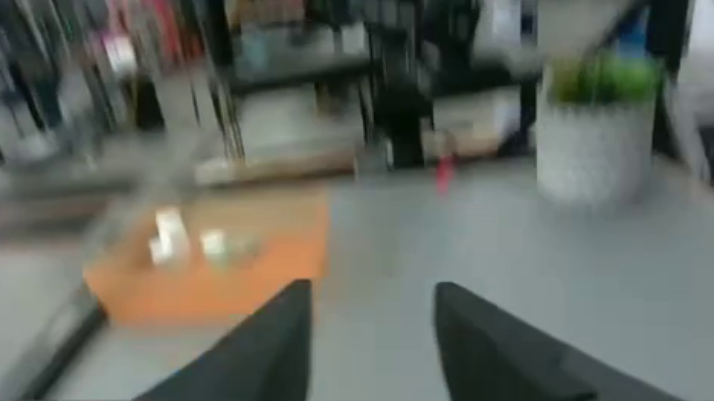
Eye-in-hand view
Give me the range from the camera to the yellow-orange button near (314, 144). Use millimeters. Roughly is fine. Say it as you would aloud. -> no yellow-orange button in view
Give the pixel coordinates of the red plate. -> not in frame
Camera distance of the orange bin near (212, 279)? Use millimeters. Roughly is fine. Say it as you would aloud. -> four hundred sixty-nine millimetres
